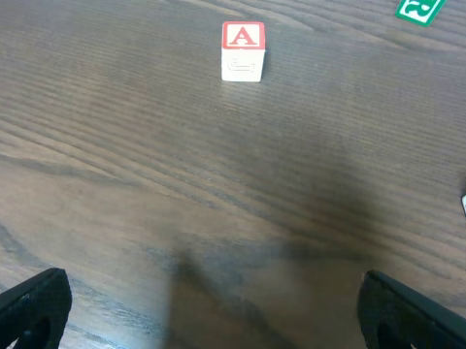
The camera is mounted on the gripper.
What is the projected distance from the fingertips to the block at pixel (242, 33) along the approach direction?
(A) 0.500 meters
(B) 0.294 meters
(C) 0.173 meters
(C) 0.173 meters
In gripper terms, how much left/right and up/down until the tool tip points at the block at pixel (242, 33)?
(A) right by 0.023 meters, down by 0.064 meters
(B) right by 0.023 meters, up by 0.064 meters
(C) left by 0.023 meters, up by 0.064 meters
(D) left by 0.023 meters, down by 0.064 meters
(B) right by 0.023 meters, up by 0.064 meters
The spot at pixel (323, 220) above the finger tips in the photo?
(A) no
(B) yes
(B) yes
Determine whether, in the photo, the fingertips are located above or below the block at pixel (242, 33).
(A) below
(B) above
(A) below
